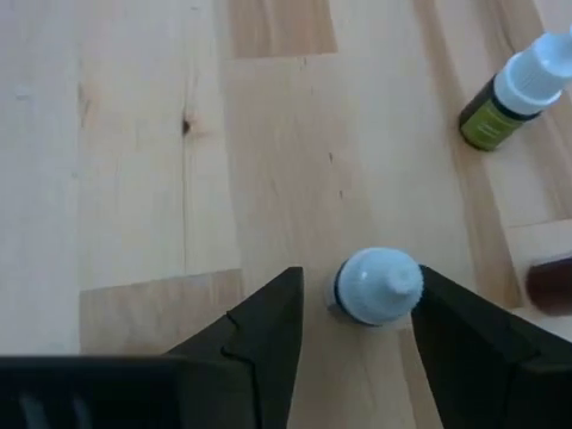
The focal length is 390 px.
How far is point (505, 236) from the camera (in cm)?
13.0
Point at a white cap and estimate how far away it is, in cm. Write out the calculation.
Pixel: (538, 73)
Edge pixels: (528, 47), (566, 85)
Size in pixels = √((566 − 528)² + (85 − 47)²) = 54 px
Actual size ≈ 1.4 cm
Distance from the camera = focal length × actual size ÷ size in pixels = 390 × 1.4 ÷ 54 = 10.1 cm
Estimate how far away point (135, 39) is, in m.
0.135
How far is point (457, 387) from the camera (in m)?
0.076
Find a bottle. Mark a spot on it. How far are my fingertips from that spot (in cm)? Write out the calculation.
Where the fingertips would meet: at (360, 285), depth ≈ 11.0 cm
Bottle: at (521, 91), depth ≈ 10.9 cm
Ahead = object depth − fingertip depth = 10.9 − 11.0 = -0.1 cm
Right of the fingertips ≈ 4.6 cm
Down from the fingertips ≈ -5.5 cm
Distance = √(ahead² + right² + down²) = √((-0.1)² + 4.6² + (-5.5)²) = 7.2 cm
